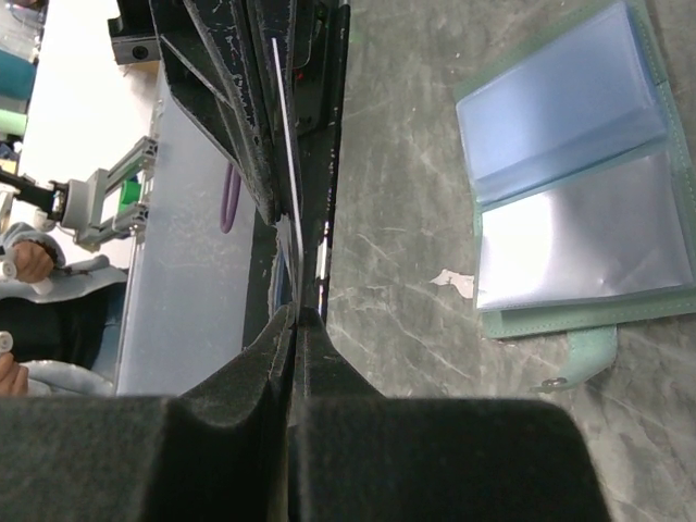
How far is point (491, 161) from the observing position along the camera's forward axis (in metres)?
0.263

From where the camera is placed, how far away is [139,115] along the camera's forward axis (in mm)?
2578

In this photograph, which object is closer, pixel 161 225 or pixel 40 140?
pixel 161 225

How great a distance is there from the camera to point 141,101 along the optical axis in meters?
2.597

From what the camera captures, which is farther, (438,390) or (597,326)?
(438,390)

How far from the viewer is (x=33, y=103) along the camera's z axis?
7.482 ft

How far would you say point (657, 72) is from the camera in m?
0.221

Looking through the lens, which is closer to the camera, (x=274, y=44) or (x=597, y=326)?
(x=274, y=44)

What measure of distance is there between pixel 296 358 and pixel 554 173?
0.634 ft

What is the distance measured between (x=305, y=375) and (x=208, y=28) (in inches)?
4.26

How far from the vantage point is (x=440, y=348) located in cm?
28.7

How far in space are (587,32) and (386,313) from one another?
0.195 meters

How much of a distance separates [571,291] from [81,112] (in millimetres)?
2780

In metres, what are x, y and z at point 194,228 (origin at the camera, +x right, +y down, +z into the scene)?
(-0.204, -0.043, 0.613)

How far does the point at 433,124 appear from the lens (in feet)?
1.053

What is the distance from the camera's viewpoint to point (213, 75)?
6.22 inches

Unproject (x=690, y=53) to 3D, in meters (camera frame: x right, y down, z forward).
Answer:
(0.148, -0.090, 0.213)

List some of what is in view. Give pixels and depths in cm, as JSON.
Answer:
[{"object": "credit card", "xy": [286, 141], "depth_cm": 14.7}]
